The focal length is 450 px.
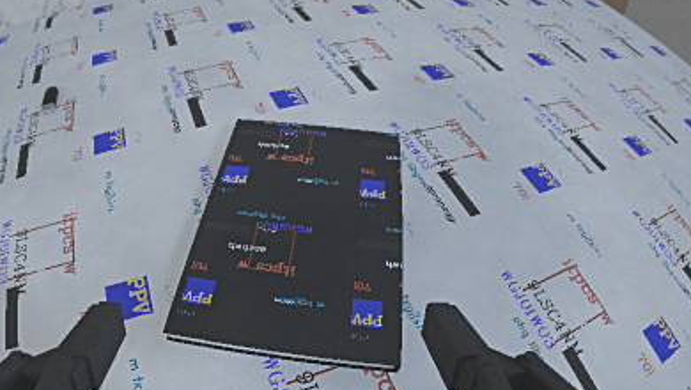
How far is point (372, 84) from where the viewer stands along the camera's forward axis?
0.42 m

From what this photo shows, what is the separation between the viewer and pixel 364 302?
0.25 m

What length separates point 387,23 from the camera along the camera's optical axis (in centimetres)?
52.0

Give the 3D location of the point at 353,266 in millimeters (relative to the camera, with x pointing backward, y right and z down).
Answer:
(-265, 5, 42)

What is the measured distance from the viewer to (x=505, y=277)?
28.3cm

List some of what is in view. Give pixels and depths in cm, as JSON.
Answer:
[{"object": "book", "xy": [300, 249], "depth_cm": 27.0}, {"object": "plug", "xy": [50, 100], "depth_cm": 36.3}]

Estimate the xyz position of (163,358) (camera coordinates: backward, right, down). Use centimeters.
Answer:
(-22.1, -9.7, 9.0)

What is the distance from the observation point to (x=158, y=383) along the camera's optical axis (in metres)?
0.21

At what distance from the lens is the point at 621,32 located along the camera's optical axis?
2.076ft

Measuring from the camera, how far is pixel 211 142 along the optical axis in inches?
13.62

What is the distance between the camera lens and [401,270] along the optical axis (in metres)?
0.27
